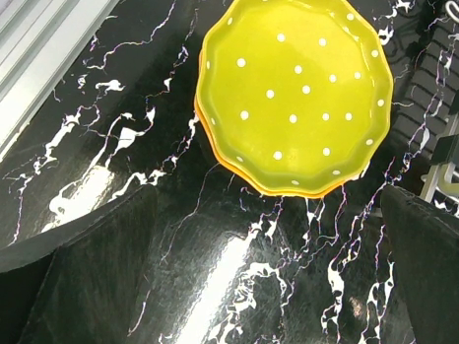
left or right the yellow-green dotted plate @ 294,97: right
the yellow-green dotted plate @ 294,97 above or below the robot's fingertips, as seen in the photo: above
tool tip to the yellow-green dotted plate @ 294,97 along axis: 19.0 centimetres
